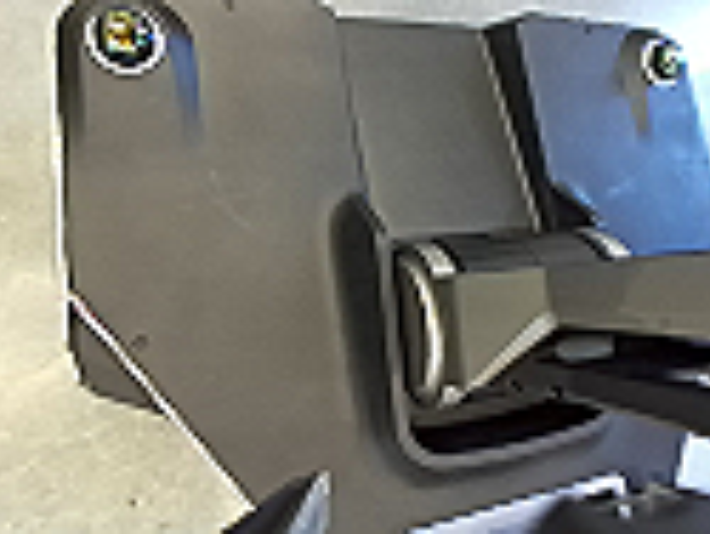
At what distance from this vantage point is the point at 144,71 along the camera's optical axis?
0.409 metres

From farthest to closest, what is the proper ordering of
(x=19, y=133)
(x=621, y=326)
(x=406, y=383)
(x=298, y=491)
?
(x=19, y=133) → (x=406, y=383) → (x=621, y=326) → (x=298, y=491)

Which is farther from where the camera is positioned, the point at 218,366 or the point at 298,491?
the point at 218,366

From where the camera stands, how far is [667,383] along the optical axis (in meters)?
0.212

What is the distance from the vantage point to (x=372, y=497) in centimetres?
39.1

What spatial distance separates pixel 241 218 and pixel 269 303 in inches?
2.77

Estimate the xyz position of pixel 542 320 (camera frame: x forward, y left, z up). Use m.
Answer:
(0.258, -0.096, -0.028)

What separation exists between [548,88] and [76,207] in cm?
43.9

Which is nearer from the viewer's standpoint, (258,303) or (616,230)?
(258,303)

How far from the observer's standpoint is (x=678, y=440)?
476 mm

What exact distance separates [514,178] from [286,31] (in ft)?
0.838

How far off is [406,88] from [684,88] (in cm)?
32.6

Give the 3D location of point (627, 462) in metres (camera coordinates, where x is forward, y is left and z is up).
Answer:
(0.458, -0.252, -0.182)

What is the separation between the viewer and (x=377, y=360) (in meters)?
0.392

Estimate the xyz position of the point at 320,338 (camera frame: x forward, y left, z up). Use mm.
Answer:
(401, 25, -55)

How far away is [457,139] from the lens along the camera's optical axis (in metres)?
0.510

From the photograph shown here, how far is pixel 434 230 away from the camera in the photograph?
476 mm

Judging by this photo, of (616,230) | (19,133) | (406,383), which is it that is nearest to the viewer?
(406,383)

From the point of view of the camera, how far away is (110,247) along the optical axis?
0.387m

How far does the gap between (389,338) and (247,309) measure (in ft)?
0.358

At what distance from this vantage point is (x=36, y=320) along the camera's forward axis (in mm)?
661

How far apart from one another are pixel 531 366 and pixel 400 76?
13.41 inches

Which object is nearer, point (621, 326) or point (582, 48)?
point (621, 326)
